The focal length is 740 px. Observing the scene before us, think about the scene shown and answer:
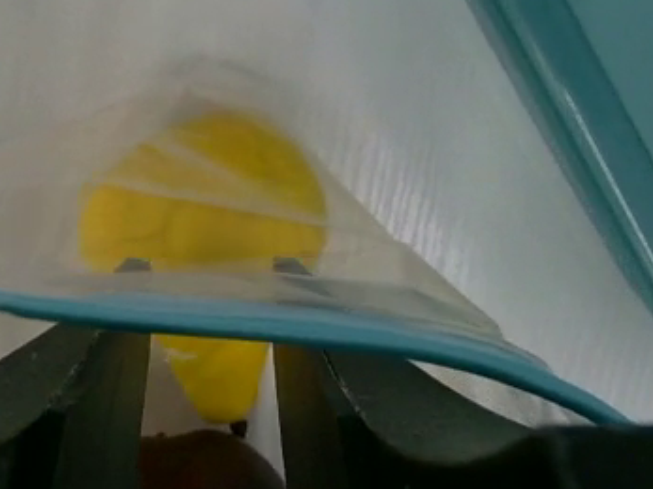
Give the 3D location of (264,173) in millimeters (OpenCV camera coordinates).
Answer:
(-19, -21, 220)

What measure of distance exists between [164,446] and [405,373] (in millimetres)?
149

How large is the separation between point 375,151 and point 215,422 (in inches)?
3.86

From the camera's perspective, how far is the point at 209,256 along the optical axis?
215 millimetres

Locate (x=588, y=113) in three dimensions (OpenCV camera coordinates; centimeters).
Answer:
(5.3, -2.7, 15.6)

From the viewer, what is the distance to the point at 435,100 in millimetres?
235

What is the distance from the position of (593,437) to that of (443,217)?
20.7cm

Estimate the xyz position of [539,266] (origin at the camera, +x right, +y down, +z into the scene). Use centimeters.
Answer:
(6.7, 0.6, 25.0)

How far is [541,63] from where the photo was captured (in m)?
0.152

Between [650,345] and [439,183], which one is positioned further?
[650,345]

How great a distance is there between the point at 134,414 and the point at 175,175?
0.106 metres

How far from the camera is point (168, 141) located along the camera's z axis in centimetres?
21.7

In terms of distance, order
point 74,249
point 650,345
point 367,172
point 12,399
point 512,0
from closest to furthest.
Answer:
point 12,399 → point 512,0 → point 74,249 → point 367,172 → point 650,345

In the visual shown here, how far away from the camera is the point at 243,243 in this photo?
21.9cm

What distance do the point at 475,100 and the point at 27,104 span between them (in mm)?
140

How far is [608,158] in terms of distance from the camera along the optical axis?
158 millimetres

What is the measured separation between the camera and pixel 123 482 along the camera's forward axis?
0.354ft

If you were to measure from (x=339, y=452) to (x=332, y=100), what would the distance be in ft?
0.552

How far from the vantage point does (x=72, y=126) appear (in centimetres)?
21.5

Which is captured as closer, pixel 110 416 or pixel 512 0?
pixel 110 416

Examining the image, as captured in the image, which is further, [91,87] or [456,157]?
[456,157]

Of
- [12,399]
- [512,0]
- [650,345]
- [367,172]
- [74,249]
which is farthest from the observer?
[650,345]

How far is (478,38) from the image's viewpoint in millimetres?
234
